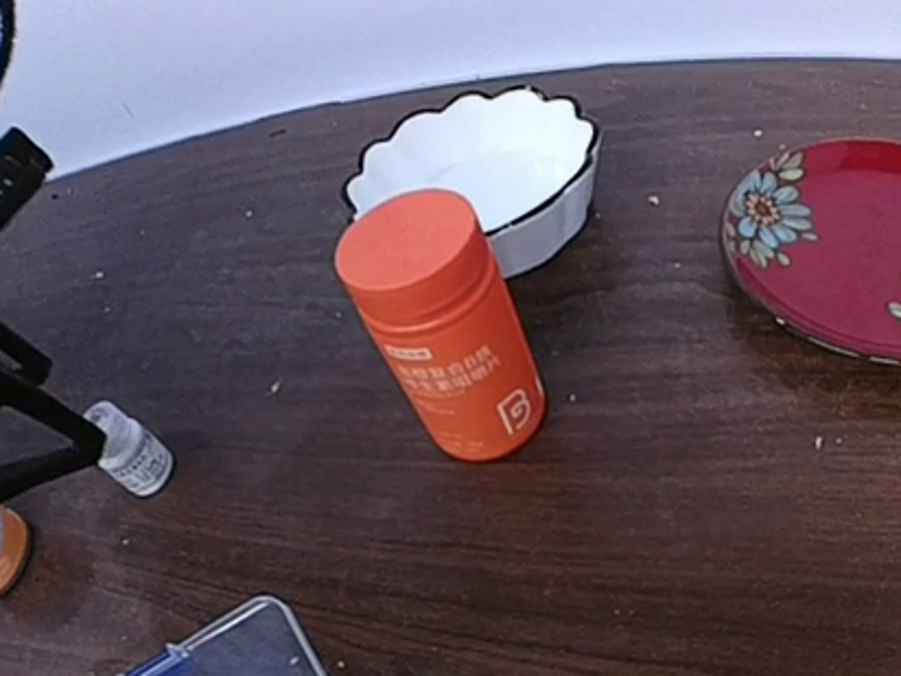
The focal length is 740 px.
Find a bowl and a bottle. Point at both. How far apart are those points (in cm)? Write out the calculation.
Bowl: pixel (519, 152), depth ≈ 40.0 cm
Bottle: pixel (416, 265), depth ≈ 23.2 cm
Gap across the image ≈ 11.3 cm
Depth gap = 40.0 - 23.2 = 16.8 cm
Distance = √(gap across the image² + depth gap²) = √(11.3² + 16.8²) = 20.2 cm
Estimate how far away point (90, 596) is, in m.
0.324
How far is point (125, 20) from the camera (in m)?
0.505
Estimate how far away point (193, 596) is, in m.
0.310
